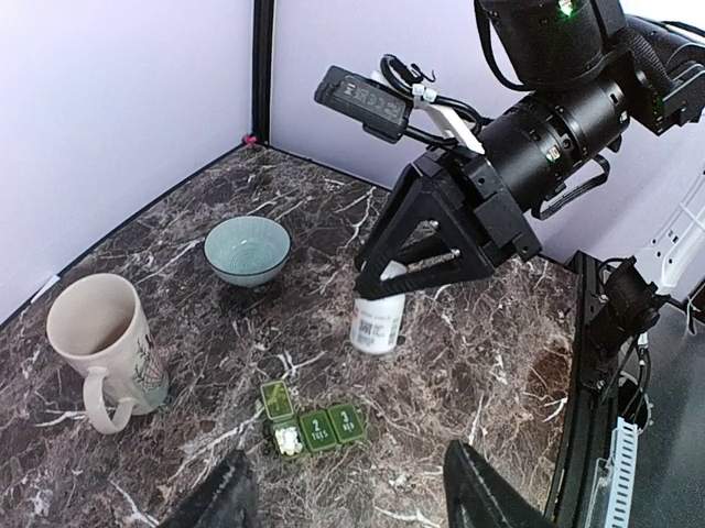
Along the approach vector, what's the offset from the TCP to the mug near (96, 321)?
Around 20.2 cm to go.
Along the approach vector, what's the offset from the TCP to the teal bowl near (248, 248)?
Around 40.9 cm to go.
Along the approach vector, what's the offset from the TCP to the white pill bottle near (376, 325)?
Around 14.7 cm to go.
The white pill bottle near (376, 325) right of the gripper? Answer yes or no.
Yes
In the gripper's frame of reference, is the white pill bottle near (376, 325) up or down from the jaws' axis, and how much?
It's 4.9 cm down.
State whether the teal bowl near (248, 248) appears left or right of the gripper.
Left, that's it.
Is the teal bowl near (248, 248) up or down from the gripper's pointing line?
Go down.
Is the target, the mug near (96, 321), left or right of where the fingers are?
My answer: left.
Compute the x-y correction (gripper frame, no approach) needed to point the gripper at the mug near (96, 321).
Move 24.6 cm left and 9.1 cm down.
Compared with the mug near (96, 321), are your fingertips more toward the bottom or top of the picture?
The fingertips are nearer the bottom of the picture than the mug near (96, 321).
